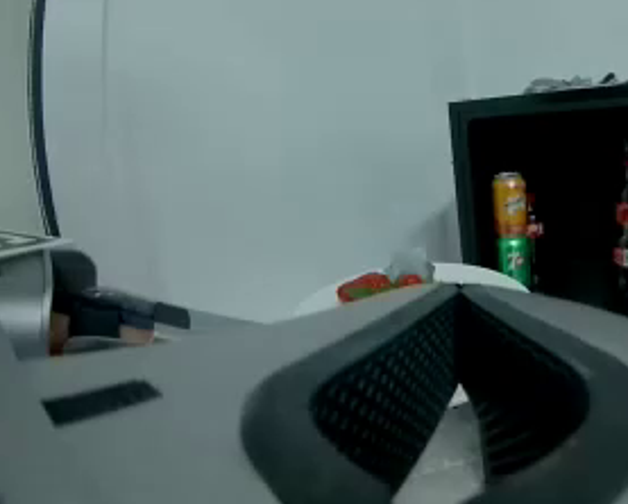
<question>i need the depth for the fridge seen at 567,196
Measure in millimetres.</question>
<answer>About 587 millimetres from the camera.</answer>
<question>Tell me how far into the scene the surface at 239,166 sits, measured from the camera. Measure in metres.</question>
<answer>Close to 0.686 metres.</answer>
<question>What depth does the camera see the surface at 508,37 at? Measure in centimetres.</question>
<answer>About 72.9 centimetres from the camera.</answer>
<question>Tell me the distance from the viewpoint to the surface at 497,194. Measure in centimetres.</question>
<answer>It's roughly 56.5 centimetres from the lens.</answer>
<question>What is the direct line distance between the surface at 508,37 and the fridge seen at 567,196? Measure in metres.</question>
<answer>My estimate is 0.531 metres.</answer>
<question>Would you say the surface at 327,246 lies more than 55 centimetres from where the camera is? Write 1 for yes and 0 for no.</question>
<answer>1</answer>
